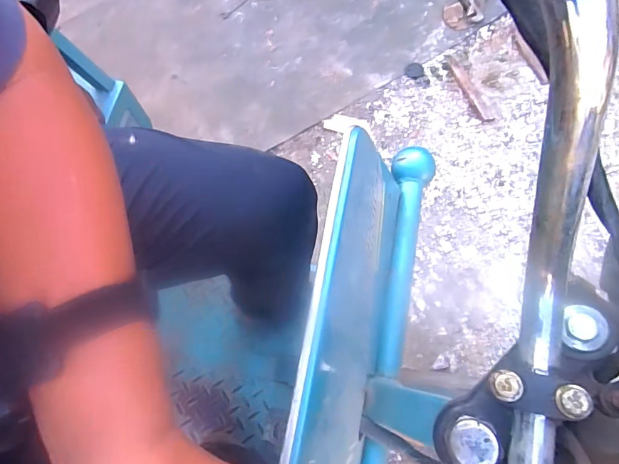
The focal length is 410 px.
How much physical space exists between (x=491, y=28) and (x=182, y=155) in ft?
4.194

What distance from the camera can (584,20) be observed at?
0.552ft

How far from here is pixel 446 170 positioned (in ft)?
3.829

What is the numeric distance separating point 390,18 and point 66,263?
1.370m

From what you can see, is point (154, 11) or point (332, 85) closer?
point (332, 85)

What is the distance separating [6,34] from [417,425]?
440mm

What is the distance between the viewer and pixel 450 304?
3.380ft

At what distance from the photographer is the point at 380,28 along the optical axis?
129.1 cm

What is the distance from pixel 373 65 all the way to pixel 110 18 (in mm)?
916

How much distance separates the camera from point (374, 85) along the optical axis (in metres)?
1.239

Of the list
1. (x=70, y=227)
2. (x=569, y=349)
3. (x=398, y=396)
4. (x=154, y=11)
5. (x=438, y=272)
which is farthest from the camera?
(x=154, y=11)

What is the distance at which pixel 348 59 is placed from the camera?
4.170 feet

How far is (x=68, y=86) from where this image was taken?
0.708ft

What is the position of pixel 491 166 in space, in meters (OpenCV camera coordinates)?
(0.516, -0.186, 1.158)

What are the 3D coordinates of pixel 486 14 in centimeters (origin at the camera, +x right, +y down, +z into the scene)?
(56.2, -69.0, 128.9)

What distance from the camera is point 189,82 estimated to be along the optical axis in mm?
1299

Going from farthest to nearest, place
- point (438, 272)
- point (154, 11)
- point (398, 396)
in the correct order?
point (154, 11)
point (438, 272)
point (398, 396)

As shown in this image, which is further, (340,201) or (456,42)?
(456,42)

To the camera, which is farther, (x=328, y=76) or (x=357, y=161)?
(x=328, y=76)

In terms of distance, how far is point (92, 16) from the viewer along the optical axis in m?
1.401

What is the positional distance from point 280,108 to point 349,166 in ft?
3.196

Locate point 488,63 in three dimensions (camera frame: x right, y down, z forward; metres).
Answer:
(0.554, -0.523, 1.262)

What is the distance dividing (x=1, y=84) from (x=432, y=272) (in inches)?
40.08
